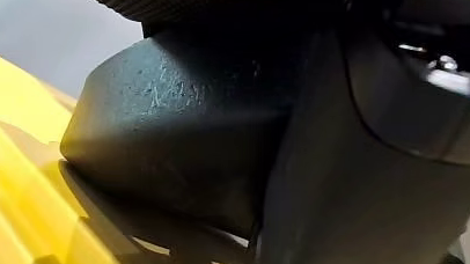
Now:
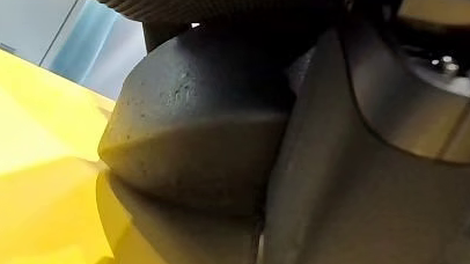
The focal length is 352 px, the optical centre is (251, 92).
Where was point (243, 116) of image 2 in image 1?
moved
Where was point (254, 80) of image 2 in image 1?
moved
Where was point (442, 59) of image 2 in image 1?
on the gripper
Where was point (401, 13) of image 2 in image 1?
on the gripper
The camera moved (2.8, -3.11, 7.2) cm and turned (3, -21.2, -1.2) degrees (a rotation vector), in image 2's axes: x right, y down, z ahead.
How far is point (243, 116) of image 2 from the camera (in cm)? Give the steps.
In image 1: it moved, so can't triangulate
Estimated depth ≈ 7.6 cm
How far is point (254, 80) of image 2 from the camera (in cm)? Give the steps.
In image 1: it moved, so can't triangulate
Estimated depth ≈ 7.9 cm
